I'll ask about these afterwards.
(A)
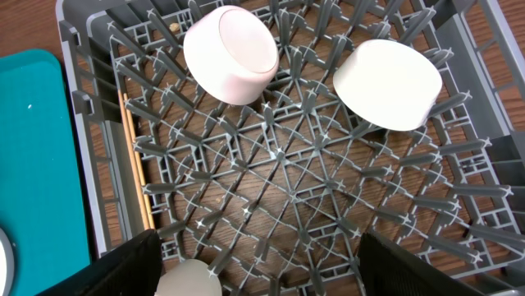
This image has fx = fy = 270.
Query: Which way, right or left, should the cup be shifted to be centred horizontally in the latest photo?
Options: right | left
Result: left
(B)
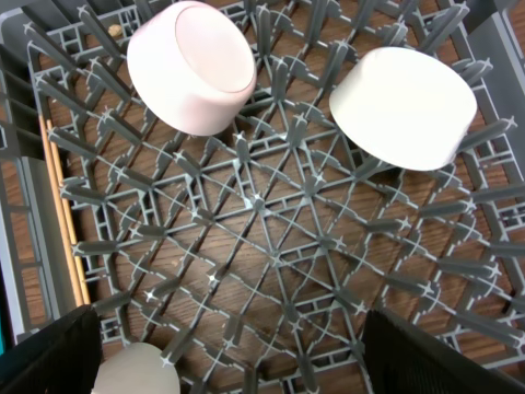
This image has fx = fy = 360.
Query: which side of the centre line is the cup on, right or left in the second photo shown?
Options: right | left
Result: left
